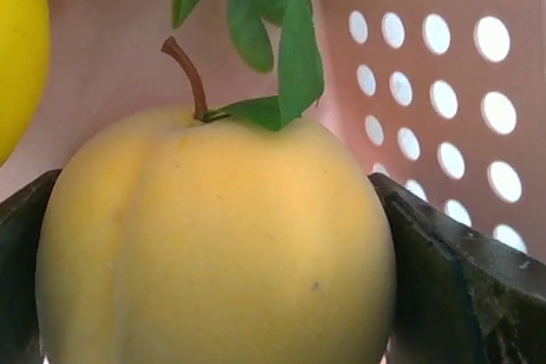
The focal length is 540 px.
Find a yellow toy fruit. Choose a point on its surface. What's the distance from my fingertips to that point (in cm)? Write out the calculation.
Where the fingertips would meet: at (217, 188), depth ≈ 14.9 cm
Yellow toy fruit: at (214, 280), depth ≈ 8.8 cm
Forward = object depth - fingertip depth = 8.8 - 14.9 = -6.1 cm
Right of the fingertips ≈ -0.1 cm
Down from the fingertips ≈ 0.7 cm
Total distance = √(forward² + right² + down²) = √((-6.1)² + (-0.1)² + 0.7²) = 6.1 cm
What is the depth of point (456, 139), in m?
0.119
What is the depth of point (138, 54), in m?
0.151
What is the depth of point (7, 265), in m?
0.103
